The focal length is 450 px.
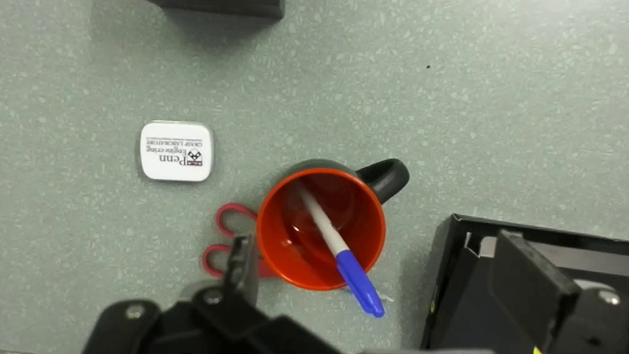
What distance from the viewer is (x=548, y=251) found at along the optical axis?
1.107ft

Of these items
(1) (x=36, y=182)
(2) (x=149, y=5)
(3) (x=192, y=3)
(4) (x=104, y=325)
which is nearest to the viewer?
(4) (x=104, y=325)

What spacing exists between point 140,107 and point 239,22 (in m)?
0.110

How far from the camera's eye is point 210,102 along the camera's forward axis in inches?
14.69

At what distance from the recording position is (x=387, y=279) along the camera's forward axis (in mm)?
408

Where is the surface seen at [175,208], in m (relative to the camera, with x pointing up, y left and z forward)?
(-0.028, 0.125, 0.393)

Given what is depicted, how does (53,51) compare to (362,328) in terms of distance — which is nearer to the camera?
(53,51)

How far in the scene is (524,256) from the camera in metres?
0.141

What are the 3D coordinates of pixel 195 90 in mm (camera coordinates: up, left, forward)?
(72, 99, 371)

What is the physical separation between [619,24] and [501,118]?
107mm

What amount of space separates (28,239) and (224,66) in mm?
244

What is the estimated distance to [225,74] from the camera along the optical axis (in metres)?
0.368

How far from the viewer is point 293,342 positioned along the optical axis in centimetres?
8.9

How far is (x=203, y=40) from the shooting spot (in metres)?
0.362

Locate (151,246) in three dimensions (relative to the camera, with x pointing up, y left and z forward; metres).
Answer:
(-0.064, 0.150, 0.400)

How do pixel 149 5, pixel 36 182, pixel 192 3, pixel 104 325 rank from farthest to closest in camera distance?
pixel 36 182
pixel 149 5
pixel 192 3
pixel 104 325

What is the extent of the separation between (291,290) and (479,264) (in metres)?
0.165

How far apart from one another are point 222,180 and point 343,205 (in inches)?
4.22

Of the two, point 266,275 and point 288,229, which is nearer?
point 288,229

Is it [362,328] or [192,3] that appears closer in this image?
[192,3]

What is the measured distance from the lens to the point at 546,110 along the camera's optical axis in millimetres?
378

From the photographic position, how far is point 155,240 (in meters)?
0.399

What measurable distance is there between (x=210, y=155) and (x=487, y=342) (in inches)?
10.71
